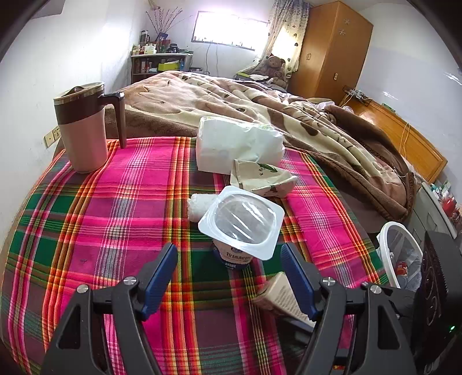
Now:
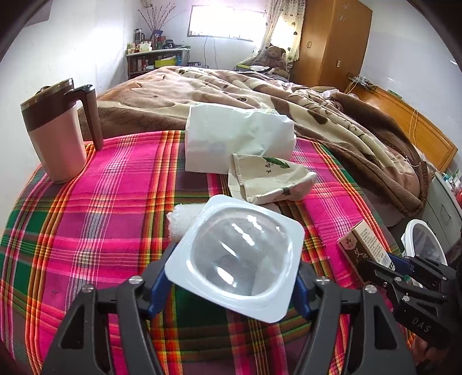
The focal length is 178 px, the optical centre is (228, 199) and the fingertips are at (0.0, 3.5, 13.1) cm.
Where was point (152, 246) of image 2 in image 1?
[173, 223]
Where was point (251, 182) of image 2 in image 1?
[247, 181]
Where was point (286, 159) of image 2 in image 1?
[276, 165]
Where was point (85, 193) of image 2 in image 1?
[111, 182]
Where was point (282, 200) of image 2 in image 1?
[270, 196]
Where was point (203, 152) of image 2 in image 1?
[212, 157]
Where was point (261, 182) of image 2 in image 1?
[255, 182]
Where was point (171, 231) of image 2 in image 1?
[191, 210]
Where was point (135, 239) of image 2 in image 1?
[159, 218]
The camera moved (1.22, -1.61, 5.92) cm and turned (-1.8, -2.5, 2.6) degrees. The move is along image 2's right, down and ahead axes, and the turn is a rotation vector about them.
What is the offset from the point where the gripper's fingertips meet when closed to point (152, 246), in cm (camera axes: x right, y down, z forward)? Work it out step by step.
Match in image 1: (173, 223)
Lens distortion: too large to triangulate
Estimated depth ≈ 13.9 cm
Right of the camera ≈ -6.5 cm
Down from the camera ≈ 4.1 cm
From the fingertips = (right, down, depth) − fingertips = (-6.5, 4.1, 13.9) − (0.0, 3.5, 13.1) = (-6.5, 0.6, 0.8) cm
If I closed now, would that point be between the fingertips? no
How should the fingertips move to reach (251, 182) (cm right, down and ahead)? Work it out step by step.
Match in image 1: (247, 181)
Lens distortion: small
With the camera's turn undone = (247, 181) rotated by (1.8, 2.5, -2.6) degrees = (254, 174)
Disparity in y = 174 − 182 = -8 px, too small to triangulate
Estimated depth ≈ 18.4 cm
Right of the camera = (x − centre x) × depth ÷ focal length = (251 − 228) × 18.4 ÷ 178 = 2.4 cm
Down from the camera = (y − centre y) × depth ÷ focal length = (182 − 199) × 18.4 ÷ 178 = -1.8 cm
From the fingertips = (right, down, depth) − fingertips = (2.4, -1.8, 18.4) − (0.0, 3.5, 13.1) = (2.4, -5.3, 5.3) cm
If I closed now, would that point be between the fingertips? no
